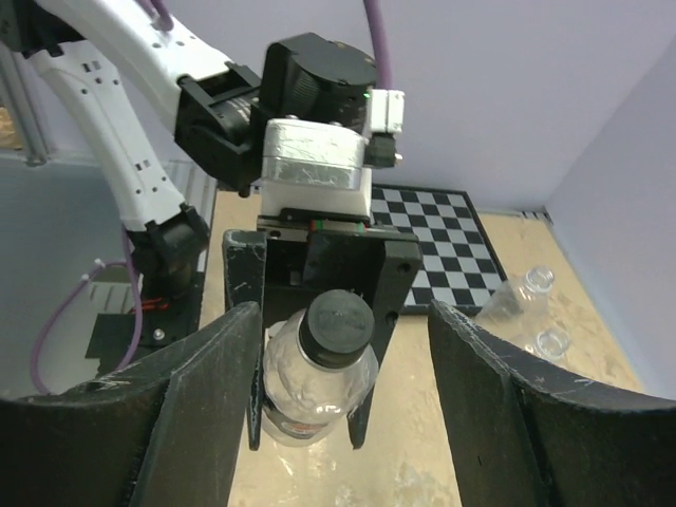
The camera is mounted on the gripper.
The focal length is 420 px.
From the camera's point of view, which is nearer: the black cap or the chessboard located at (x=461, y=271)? black cap
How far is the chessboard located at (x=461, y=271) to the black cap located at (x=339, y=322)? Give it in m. 0.594
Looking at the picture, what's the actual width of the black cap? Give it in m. 0.028
